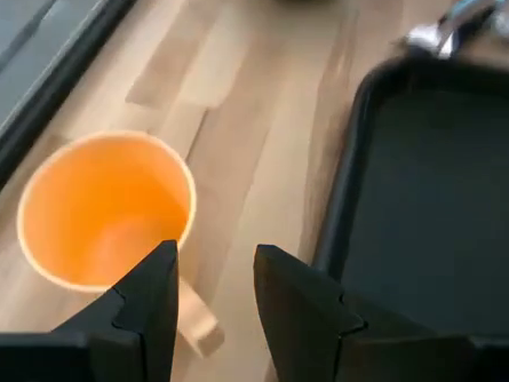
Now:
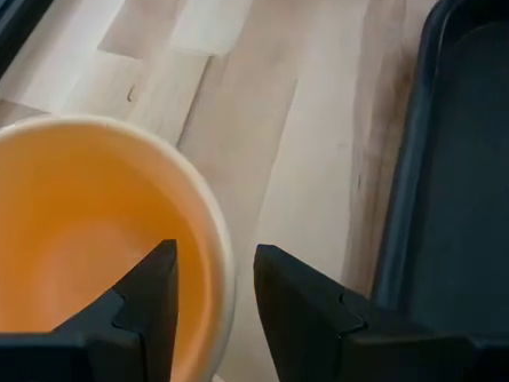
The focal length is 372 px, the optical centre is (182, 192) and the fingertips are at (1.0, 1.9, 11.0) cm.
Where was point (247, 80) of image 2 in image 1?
[234, 127]
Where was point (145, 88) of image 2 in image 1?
[160, 130]
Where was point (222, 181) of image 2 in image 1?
[213, 197]
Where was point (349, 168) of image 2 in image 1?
[304, 190]
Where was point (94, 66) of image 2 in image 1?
[122, 114]
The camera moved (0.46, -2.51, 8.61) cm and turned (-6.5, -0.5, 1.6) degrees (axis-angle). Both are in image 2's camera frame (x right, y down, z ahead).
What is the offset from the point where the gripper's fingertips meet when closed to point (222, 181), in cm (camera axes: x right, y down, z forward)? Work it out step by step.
Same point in image 1: (213, 197)
Lens distortion: small
With the camera's turn undone = (213, 197) rotated by (6.5, 0.5, -1.6) degrees = (216, 154)
Disparity in y = 154 - 181 = -27 px
Pixels from centre = 154 - 192 = -38 px
Depth = (focal length * move down - pixels from centre * move ahead) / disparity = (372 * (-2.51) - (-38) * 8.61) / (-27) = (-933.72 - (-327.18)) / (-27) = -606.54 / (-27) = 22.5 cm
Right of the camera = (x - centre x) * depth / focal length = (222 - 182) * 22.5 / 372 = 2.4 cm
Down from the camera = (y - centre y) * depth / focal length = (181 - 192) * 22.5 / 372 = -0.7 cm
From the fingertips = (right, down, depth) - fingertips = (2.4, -0.7, 22.5) - (1.0, 1.9, 11.0) = (1.4, -2.6, 11.5) cm
Between the fingers? no
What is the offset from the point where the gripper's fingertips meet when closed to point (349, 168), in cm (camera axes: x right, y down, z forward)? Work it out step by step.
Same point in image 1: (304, 190)
Lens distortion: small
With the camera's turn undone = (304, 190) rotated by (6.5, 0.5, -1.6) degrees = (308, 144)
Disparity in x = 308 - 349 = -41 px
Pixels from centre = 308 - 182 = 126 px
Depth = (focal length * move right - pixels from centre * move ahead) / disparity = (372 * 0.46 - 126 * 8.61) / (-41) = (171.12 - 1084.86) / (-41) = -913.74 / (-41) = 22.3 cm
Right of the camera = (x - centre x) * depth / focal length = (349 - 182) * 22.3 / 372 = 10.0 cm
Down from the camera = (y - centre y) * depth / focal length = (168 - 192) * 22.3 / 372 = -1.4 cm
From the fingertips = (right, down, depth) - fingertips = (10.0, -1.4, 22.3) - (1.0, 1.9, 11.0) = (9.0, -3.3, 11.3) cm
Between the fingers? no
